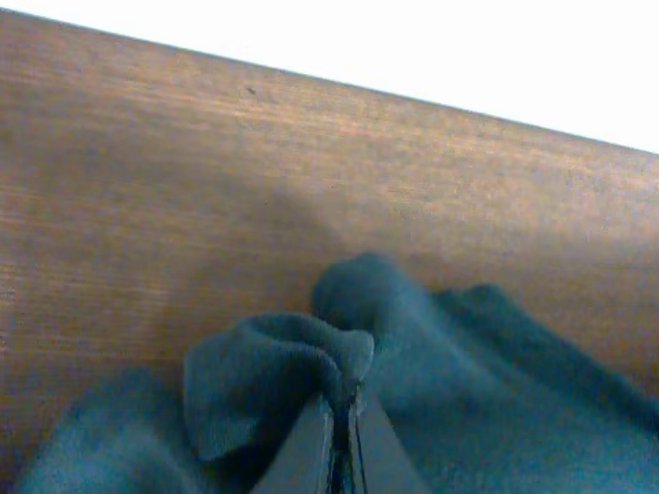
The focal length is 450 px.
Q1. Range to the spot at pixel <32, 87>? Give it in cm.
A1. Approximately 19.6 cm

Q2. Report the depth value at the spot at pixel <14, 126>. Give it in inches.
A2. Approximately 7.5 in

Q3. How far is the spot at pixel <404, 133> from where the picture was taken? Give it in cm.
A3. Approximately 24.6 cm

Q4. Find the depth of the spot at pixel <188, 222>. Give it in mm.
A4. Approximately 205 mm

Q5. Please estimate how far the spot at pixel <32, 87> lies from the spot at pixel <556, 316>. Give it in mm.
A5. Approximately 290 mm

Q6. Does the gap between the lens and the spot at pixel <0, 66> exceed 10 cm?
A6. Yes

